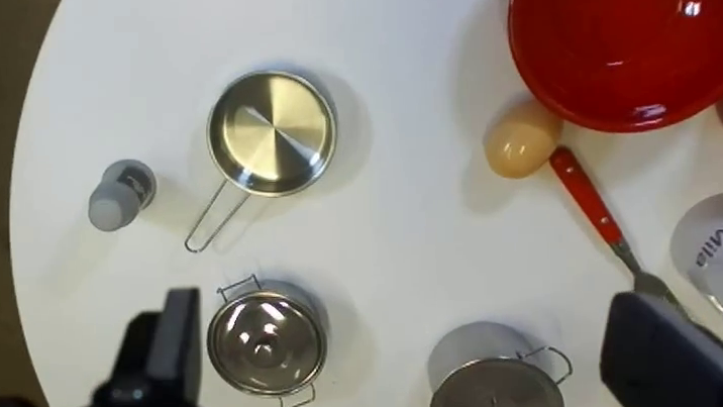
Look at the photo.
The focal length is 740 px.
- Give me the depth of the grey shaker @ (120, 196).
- 54.1 centimeters.
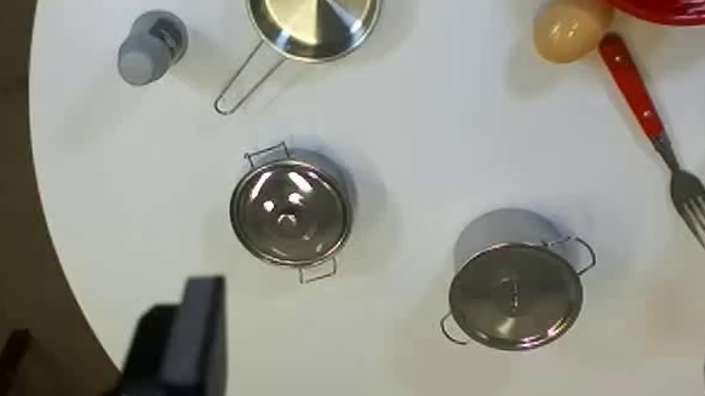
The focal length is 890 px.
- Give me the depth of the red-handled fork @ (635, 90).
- 63.8 centimeters.
